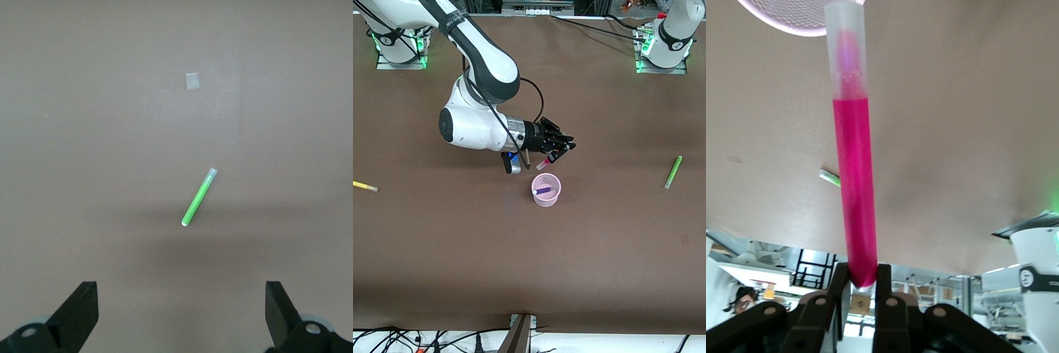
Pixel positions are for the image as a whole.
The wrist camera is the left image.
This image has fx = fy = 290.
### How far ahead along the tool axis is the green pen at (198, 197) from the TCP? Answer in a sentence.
The remaining forward travel before the fingers are even with the green pen at (198, 197) is 417mm.

